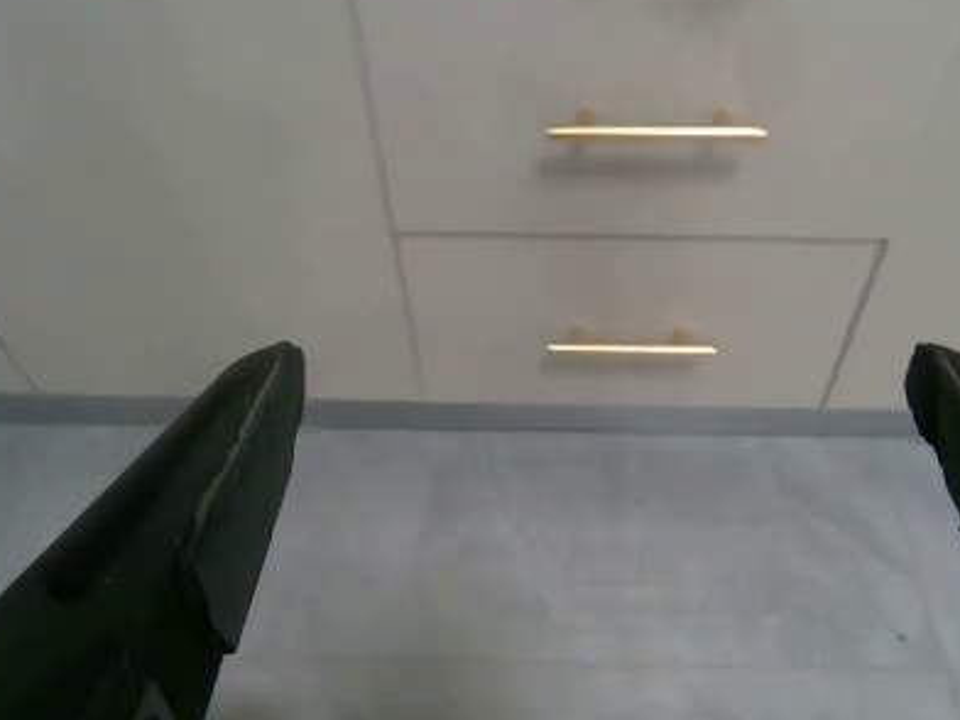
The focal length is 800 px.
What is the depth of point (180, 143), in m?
0.610
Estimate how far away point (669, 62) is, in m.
0.554
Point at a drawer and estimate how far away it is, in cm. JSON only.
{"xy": [748, 297], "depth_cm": 72.5}
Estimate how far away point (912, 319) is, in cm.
74.7
